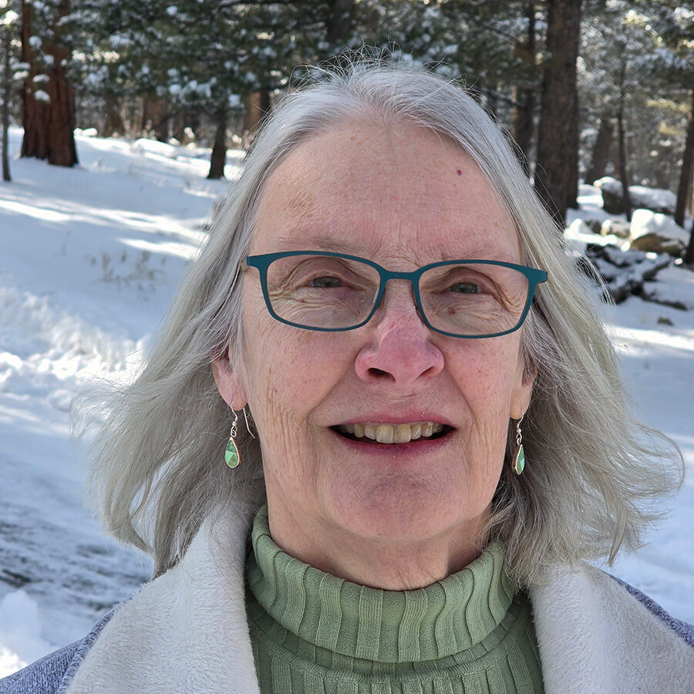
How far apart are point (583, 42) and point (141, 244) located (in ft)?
53.2

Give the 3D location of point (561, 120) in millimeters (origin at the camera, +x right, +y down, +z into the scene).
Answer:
(2324, -2449, 9227)

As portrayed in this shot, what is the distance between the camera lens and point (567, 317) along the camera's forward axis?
185 cm

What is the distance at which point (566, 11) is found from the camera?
9031 mm

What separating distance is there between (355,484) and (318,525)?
0.63 feet

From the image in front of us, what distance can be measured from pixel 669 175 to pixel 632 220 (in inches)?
1102

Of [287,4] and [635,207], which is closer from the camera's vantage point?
[287,4]

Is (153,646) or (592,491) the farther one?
(592,491)

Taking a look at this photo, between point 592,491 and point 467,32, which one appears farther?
point 467,32

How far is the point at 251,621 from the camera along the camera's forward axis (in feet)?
5.67

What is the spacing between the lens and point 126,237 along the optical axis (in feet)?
31.9

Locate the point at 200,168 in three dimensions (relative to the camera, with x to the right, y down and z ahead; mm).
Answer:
(-3002, -3648, 17422)

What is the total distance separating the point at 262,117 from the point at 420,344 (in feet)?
2.76

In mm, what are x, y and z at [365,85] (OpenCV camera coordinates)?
(38, -553, 1806)

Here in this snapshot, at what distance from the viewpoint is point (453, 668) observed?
164cm

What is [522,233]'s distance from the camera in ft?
5.53

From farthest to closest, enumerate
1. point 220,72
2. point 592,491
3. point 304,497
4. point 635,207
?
point 635,207, point 220,72, point 592,491, point 304,497

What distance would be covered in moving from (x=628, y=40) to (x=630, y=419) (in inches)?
785

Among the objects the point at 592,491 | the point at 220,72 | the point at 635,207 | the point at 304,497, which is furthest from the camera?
the point at 635,207

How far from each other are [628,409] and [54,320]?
5.35 meters

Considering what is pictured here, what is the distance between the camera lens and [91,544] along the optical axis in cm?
392

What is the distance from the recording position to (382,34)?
28.4 ft

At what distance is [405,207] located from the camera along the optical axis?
154 cm
